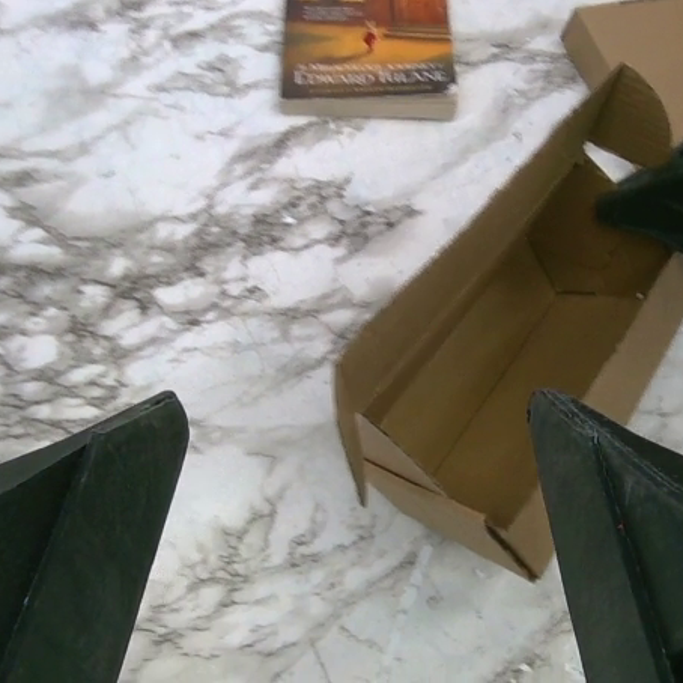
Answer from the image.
Q: moving the gripper 0.4 metres forward: do the fingertips end up short of the cardboard box at (x=542, y=298)?
(a) No (b) Yes
A: (a)
Q: To bring the cardboard box at (x=542, y=298) to the book, should the robot move it toward the left or the right side of the image?
(a) right (b) left
A: (b)
Q: Would a 0.5 metres advance along the gripper axis move the fingertips beyond the level of the book?
(a) Yes (b) No
A: (a)
